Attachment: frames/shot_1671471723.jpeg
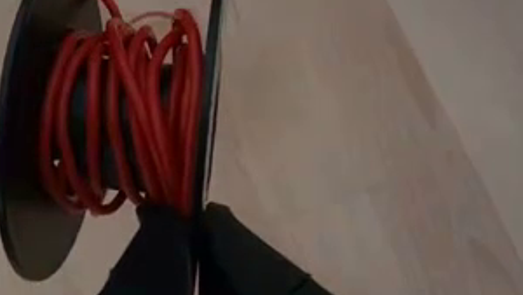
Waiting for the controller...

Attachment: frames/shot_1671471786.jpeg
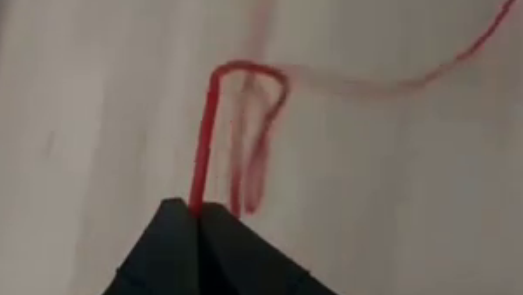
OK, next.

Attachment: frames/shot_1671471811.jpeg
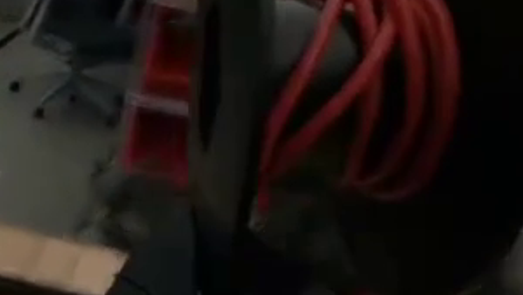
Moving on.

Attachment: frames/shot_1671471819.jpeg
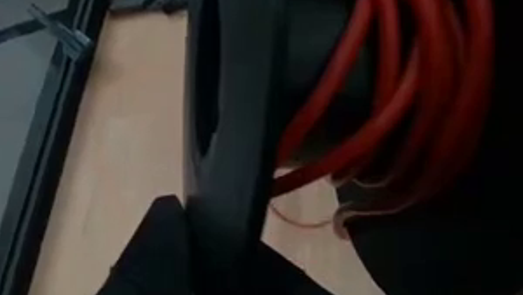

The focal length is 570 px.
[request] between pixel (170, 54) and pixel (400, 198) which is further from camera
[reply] Pixel (170, 54), I'd say.
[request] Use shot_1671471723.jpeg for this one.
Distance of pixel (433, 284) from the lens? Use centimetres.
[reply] Approximately 23.9 centimeters.
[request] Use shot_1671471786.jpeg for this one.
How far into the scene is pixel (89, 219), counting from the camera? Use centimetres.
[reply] 31.9 centimeters.
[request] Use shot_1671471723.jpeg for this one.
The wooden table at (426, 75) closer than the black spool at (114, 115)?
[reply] No
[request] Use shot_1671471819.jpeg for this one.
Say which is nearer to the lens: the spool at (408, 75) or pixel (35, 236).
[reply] The spool at (408, 75) is nearer the lens.
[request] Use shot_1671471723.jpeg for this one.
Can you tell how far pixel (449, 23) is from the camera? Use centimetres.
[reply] It's roughly 27.6 centimeters from the lens.
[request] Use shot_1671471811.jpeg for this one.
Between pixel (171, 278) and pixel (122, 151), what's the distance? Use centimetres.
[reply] About 183.3 centimeters.
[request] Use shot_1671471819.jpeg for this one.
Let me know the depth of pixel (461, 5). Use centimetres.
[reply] Roughly 9.4 centimeters.
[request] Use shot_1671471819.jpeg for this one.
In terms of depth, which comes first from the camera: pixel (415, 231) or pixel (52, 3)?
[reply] Pixel (415, 231) is closest.
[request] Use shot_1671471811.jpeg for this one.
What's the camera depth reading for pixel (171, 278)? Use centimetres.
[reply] It's about 7.3 centimeters away.
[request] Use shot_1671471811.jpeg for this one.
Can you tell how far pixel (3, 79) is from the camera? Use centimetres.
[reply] About 315.2 centimeters.
